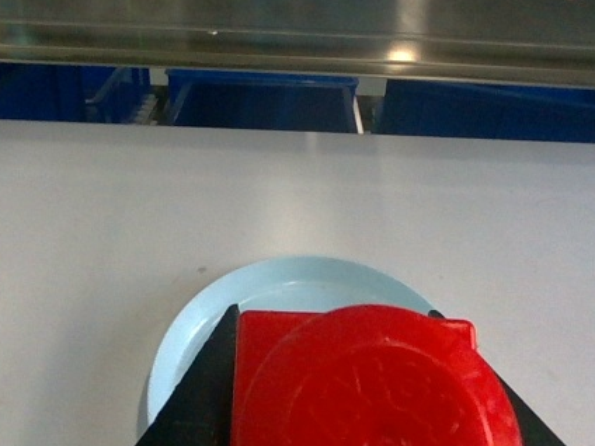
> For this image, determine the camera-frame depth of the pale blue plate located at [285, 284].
Somewhere near 37.6 cm.
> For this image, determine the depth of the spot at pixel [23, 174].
Somewhere near 46.4 cm.
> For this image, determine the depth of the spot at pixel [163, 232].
Somewhere near 42.2 cm.
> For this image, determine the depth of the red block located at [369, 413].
Somewhere near 6.2 cm.
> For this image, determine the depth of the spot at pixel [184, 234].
Somewhere near 42.1 cm.
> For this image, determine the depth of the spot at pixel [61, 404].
Somewhere near 31.7 cm.
